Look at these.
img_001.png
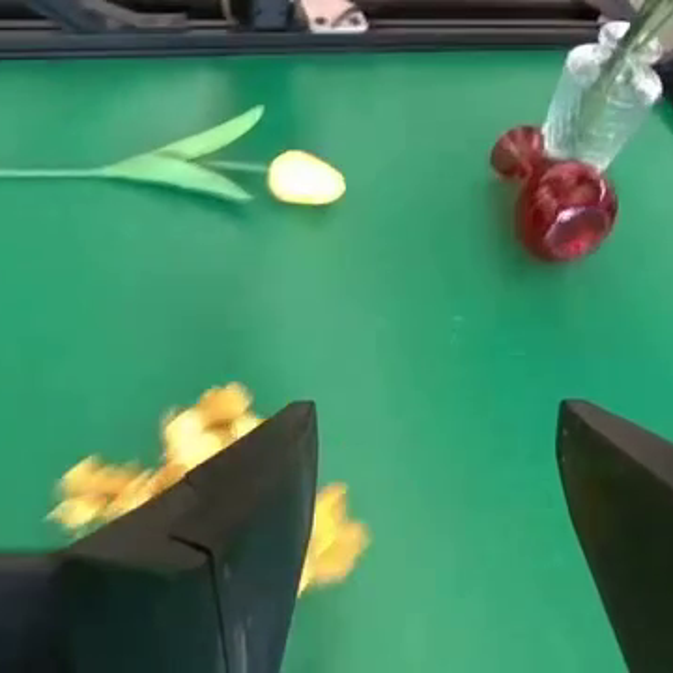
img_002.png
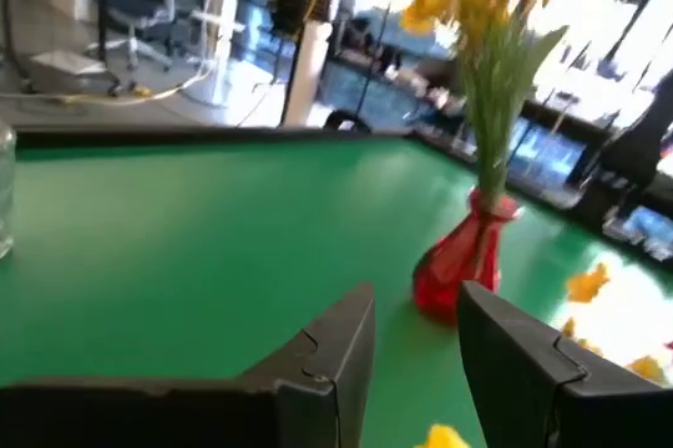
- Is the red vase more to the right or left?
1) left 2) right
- 2
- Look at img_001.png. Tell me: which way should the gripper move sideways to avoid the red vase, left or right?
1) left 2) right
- 1
